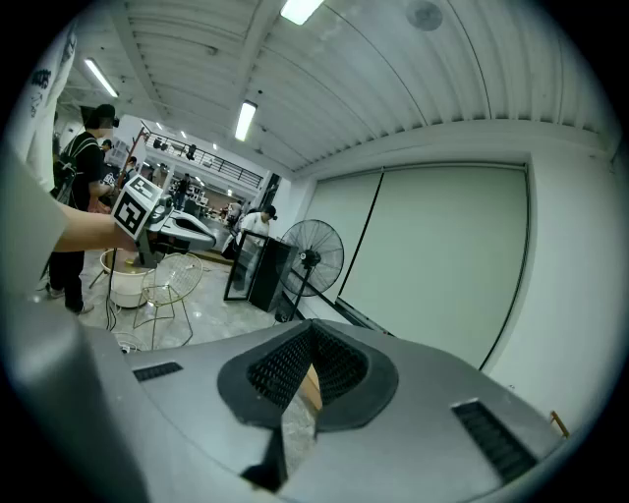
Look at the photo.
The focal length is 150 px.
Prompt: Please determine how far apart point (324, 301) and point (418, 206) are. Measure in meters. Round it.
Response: Straight-line distance, point (324, 301) to point (418, 206): 1.83 meters.

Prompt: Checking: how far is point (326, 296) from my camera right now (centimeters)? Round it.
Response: In this image, the depth of point (326, 296) is roughly 212 centimeters.

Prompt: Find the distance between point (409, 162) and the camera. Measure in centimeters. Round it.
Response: The distance from the camera to point (409, 162) is 154 centimeters.

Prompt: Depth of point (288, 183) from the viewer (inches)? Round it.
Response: Point (288, 183) is at a depth of 168 inches.

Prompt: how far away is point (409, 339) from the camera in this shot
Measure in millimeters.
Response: From where the picture was taken, point (409, 339) is about 1136 millimeters away.

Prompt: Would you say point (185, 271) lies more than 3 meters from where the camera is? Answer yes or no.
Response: No

